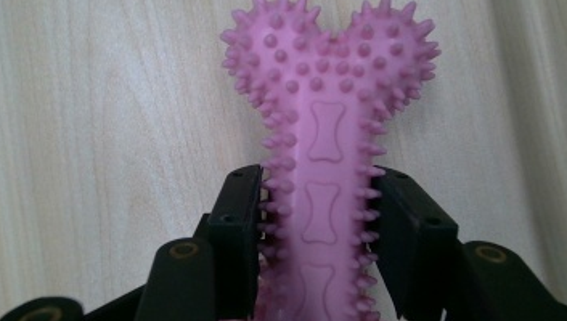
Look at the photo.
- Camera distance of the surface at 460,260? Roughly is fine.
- 7 centimetres.
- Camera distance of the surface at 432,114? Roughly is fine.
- 12 centimetres.
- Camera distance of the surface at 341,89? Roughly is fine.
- 8 centimetres.
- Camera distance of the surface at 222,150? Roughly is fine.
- 12 centimetres.
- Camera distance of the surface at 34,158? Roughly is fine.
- 12 centimetres.
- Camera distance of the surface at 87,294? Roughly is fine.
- 12 centimetres.
